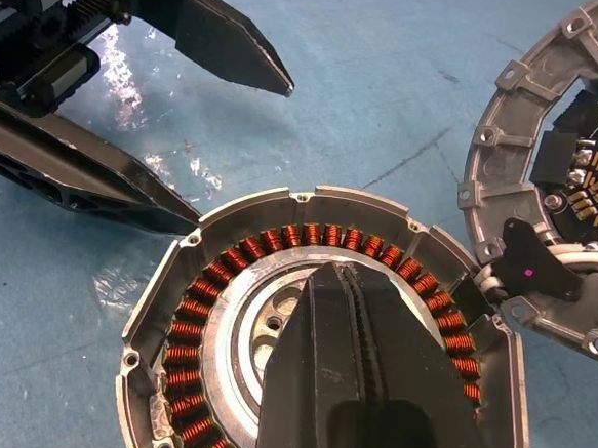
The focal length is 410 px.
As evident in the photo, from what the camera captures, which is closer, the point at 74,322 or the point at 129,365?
the point at 129,365

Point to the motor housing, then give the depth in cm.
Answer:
[229, 263], 11.7 cm

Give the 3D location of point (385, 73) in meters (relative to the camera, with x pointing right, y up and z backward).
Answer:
(0.046, 0.080, -0.218)

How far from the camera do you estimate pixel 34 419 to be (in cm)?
10.9

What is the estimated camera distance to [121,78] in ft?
0.656

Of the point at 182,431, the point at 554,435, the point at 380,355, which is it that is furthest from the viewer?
the point at 554,435

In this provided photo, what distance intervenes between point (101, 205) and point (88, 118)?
0.272 feet

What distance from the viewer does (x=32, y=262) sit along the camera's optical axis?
137 millimetres

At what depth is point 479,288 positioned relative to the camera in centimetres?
10.9

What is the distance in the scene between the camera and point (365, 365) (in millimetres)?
62

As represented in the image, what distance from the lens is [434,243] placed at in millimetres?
118

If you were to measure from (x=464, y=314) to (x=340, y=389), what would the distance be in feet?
0.222

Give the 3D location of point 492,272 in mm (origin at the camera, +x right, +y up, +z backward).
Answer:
(51, -13, -106)

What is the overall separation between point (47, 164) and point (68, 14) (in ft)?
0.210

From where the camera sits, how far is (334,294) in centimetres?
8.0

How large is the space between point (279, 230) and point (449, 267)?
0.169 ft

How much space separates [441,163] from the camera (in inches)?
7.06

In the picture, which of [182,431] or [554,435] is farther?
[554,435]
